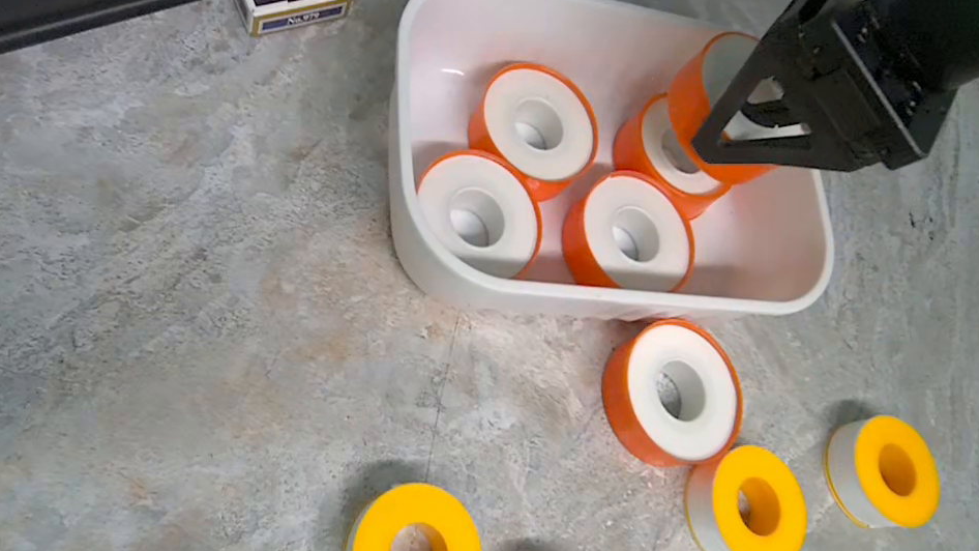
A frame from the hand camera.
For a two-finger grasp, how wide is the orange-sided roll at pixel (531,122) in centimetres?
~7 centimetres

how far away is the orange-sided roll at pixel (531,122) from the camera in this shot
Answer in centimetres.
~41 centimetres

